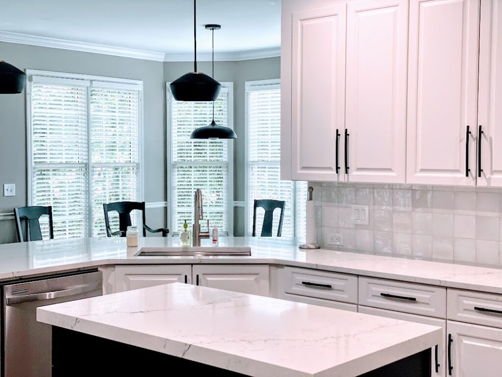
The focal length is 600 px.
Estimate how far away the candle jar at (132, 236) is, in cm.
380.7
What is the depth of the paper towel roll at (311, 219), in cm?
386.3
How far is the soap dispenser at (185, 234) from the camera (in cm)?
388.9
